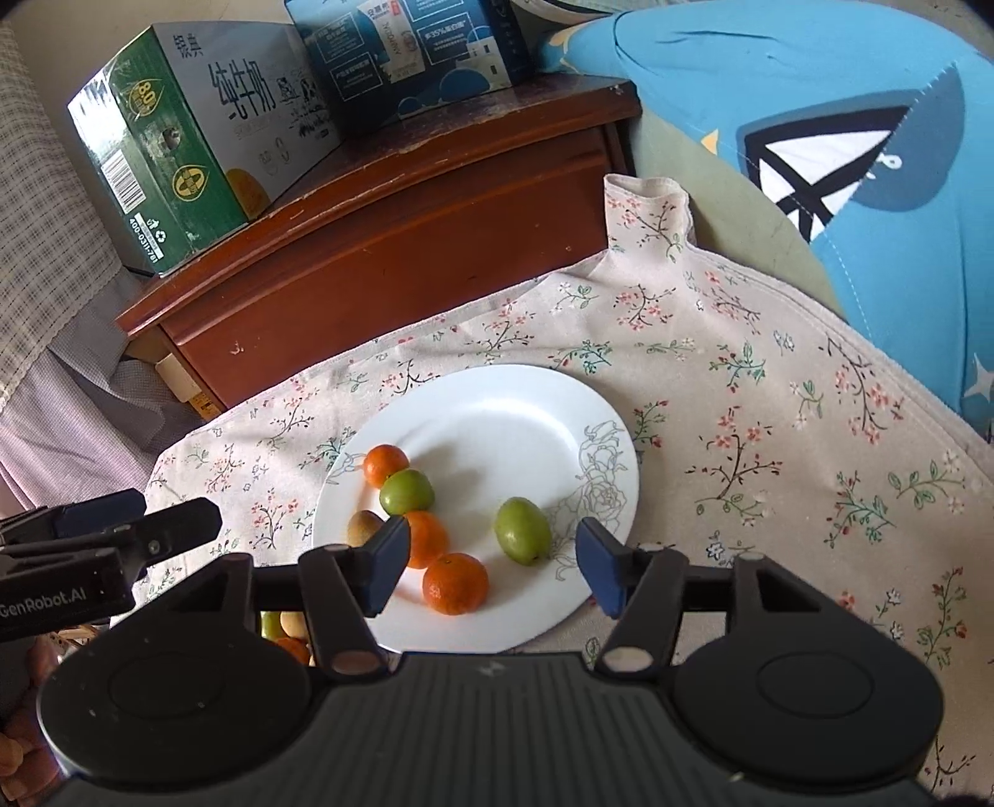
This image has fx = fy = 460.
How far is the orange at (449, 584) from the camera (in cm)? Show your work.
Actual size: about 3.2 cm
Opposite edges: (422, 584), (488, 584)
Size in pixels = 488 - 422 = 66 px
Distance from the camera = focal length * actual size / size in pixels = 460 * 3.2 / 66 = 22.3 cm
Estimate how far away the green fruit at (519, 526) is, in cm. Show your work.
Actual size: about 3.4 cm
Opposite edges: (506, 500), (537, 559)
Size in pixels = sqrt((537 - 506)^2 + (559 - 500)^2) = 67 px
Distance from the camera = focal length * actual size / size in pixels = 460 * 3.4 / 67 = 23.3 cm
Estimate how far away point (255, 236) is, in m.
0.304
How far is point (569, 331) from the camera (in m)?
0.353
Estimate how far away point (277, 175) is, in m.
0.343
